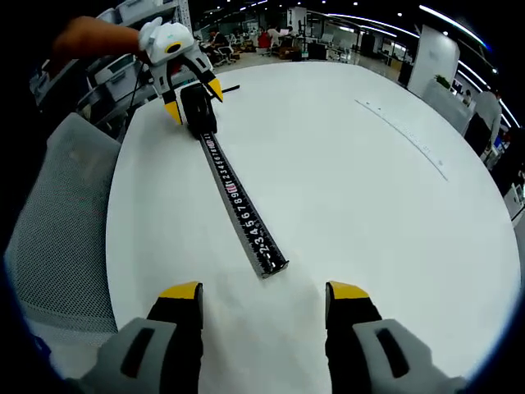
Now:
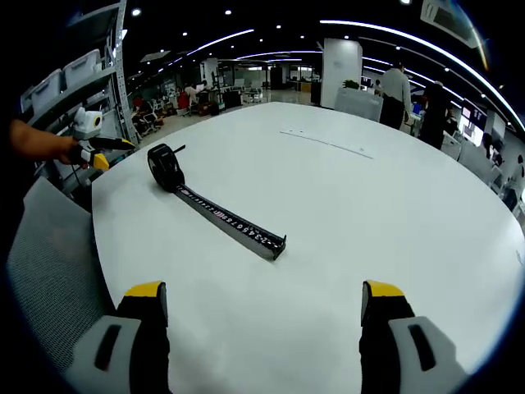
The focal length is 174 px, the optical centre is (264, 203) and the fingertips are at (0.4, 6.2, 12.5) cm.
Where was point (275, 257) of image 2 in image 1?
[268, 277]
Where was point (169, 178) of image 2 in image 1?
[197, 123]
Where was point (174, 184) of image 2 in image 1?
[202, 131]
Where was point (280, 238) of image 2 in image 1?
[283, 259]
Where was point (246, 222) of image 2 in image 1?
[255, 213]
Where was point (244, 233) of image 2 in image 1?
[244, 228]
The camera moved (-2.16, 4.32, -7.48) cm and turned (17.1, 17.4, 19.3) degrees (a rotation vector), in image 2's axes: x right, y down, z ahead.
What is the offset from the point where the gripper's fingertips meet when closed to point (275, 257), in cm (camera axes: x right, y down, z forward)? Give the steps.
Same point in image 1: (268, 277)
Lens distortion: small
Corrected for the turn = (268, 277) rotated by (-17.1, -17.4, -19.3) degrees = (250, 354)
Parallax in y = 354 − 257 = 97 px
Pixels from centre = 354 − 203 = 151 px
Depth = (focal length × move down − pixels from centre × move ahead) ÷ parallax = (174 × 4.32 − 151 × (-7.48)) ÷ 97 = (751.68 − (-1129.48)) ÷ 97 = 1881.16 ÷ 97 = 19.4 cm
Right of the camera ≈ 1.3 cm
Down from the camera ≈ 6.3 cm
From the fingertips = (right, down, depth) − fingertips = (1.3, 6.3, 19.4) − (0.4, 6.2, 12.5) = (0.9, 0.1, 6.9) cm
If I closed now, would that point be between the fingertips? no
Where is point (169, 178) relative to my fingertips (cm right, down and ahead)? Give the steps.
Same point in image 1: (197, 123)
Lens distortion: noticeable, but triangulation still works here
Corrected for the turn = (197, 123) rotated by (-17.1, -17.4, -19.3) degrees = (116, 208)
Parallax in x = 116 − 169 = -53 px
Pixels from centre = 116 − 264 = -148 px
Depth = (focal length × move right − pixels from centre × move ahead) ÷ parallax = (174 × (-2.16) − (-148) × (-7.48)) ÷ (-53) = (-375.84 − 1107.04) ÷ (-53) = -1482.88 ÷ (-53) = 28.0 cm
Right of the camera ≈ -17.3 cm
Down from the camera ≈ -4.6 cm
From the fingertips = (right, down, depth) − fingertips = (-17.3, -4.6, 28.0) − (0.4, 6.2, 12.5) = (-17.7, -10.8, 15.5) cm
If I closed now, would that point be between the fingertips? no
